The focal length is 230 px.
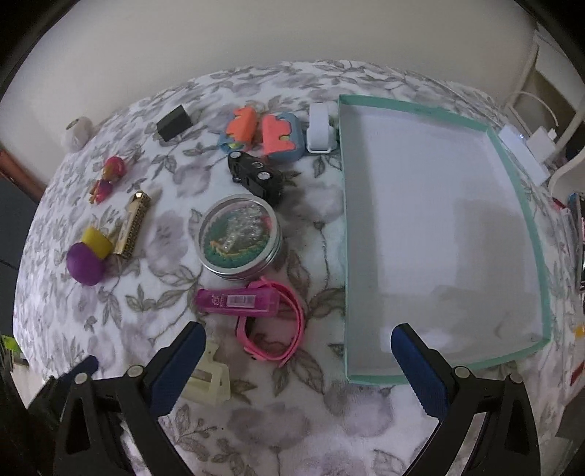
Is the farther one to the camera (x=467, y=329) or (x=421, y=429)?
(x=467, y=329)

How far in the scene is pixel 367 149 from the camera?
0.714 feet

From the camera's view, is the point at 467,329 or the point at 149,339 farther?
the point at 149,339

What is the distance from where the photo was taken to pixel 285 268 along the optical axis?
186 millimetres

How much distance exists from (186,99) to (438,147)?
429 mm

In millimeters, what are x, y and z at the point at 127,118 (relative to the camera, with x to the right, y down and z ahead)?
(-403, -332, 342)

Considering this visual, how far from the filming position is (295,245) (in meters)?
0.192

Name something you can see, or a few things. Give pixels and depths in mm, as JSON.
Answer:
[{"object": "gold harmonica-like bar", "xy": [134, 225], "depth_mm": 206}, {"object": "floral-print cloth", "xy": [153, 256], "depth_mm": 204}]

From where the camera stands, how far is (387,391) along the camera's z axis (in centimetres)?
14.5

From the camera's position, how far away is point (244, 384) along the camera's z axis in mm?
158

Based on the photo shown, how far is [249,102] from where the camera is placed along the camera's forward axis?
0.274 metres

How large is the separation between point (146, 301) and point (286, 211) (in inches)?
6.61

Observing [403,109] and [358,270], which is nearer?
[358,270]

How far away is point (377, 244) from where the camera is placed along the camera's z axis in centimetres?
18.3

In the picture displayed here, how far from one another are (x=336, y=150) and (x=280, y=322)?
185mm

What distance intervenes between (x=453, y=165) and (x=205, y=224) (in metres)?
0.277

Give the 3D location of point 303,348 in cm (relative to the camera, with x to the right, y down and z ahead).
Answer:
(0.5, 7.0, 16.4)

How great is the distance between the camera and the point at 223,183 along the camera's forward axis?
0.224m
